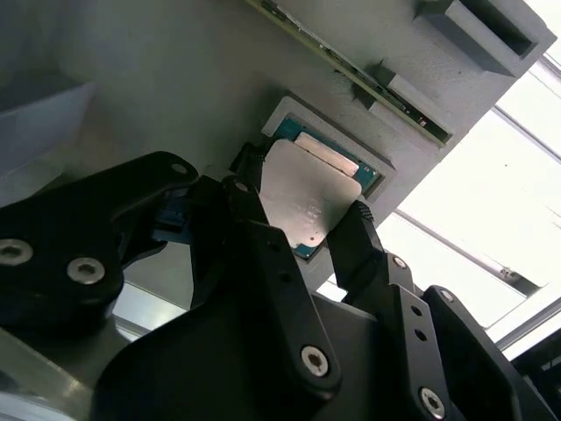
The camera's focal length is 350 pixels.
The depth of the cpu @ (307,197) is 15 cm.
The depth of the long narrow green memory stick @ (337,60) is 12 cm.
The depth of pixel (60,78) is 14 cm.
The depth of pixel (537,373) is 107 cm.
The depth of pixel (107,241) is 7 cm.
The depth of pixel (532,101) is 15 cm.
